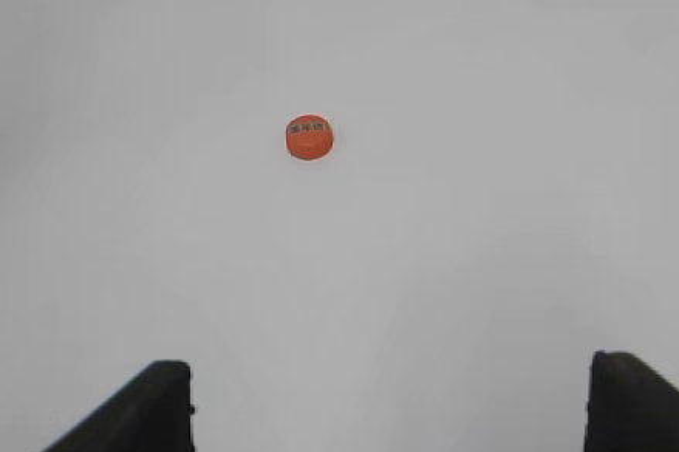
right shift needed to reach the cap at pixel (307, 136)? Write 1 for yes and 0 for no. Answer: 0
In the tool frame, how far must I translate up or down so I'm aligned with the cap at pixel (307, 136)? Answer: down 56 millimeters
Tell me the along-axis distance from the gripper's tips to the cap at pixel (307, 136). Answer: ~368 millimeters
